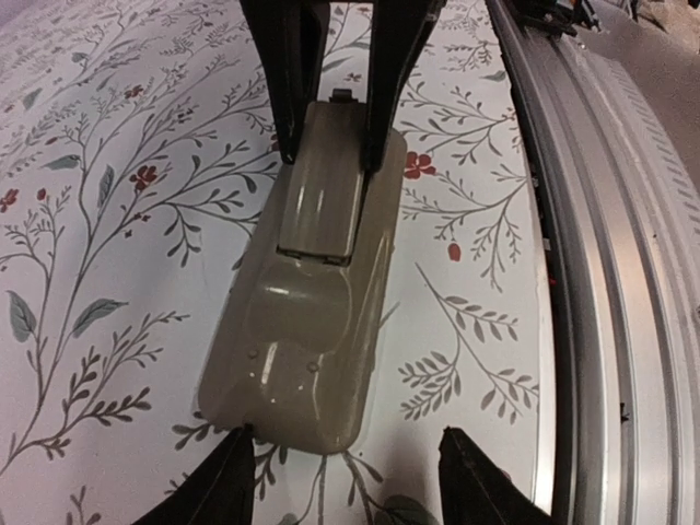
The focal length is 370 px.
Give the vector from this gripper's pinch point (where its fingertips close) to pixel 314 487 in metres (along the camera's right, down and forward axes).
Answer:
(-0.010, 0.018, 0.005)

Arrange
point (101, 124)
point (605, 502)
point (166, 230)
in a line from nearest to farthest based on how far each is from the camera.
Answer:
point (605, 502), point (166, 230), point (101, 124)

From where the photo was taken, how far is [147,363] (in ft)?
0.38

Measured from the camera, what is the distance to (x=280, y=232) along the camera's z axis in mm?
117

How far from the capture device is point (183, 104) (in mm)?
191

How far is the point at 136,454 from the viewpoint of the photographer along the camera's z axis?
0.10 meters

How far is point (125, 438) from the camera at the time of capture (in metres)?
0.10

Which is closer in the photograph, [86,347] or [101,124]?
[86,347]

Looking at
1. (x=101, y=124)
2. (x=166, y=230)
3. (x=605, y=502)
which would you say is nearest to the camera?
(x=605, y=502)

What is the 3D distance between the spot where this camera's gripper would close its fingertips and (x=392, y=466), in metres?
0.02

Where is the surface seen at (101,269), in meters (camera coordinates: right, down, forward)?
(-0.103, 0.005, 0.133)

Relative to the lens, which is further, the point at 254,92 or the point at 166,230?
the point at 254,92

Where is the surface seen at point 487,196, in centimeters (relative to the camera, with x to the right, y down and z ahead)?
(6.5, -2.8, 16.3)

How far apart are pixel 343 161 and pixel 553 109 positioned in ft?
0.58

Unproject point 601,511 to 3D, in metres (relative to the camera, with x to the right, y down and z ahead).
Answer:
(0.092, 0.092, 0.092)

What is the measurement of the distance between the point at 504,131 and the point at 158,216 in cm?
18.5

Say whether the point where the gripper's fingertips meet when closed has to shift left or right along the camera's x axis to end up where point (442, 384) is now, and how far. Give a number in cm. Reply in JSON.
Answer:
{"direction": "right", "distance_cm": 3.2}

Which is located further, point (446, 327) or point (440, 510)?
point (446, 327)

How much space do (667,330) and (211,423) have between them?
193 millimetres

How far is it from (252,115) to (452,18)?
219 mm

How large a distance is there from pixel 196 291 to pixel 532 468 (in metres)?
0.14

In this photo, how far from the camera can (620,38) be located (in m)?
0.32

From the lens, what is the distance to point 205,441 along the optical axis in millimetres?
104

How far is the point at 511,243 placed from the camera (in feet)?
0.49

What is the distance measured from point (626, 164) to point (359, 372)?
213mm

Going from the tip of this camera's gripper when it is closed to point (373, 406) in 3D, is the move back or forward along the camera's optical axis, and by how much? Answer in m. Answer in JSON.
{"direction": "forward", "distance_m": 0.020}

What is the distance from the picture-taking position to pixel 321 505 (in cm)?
9.6
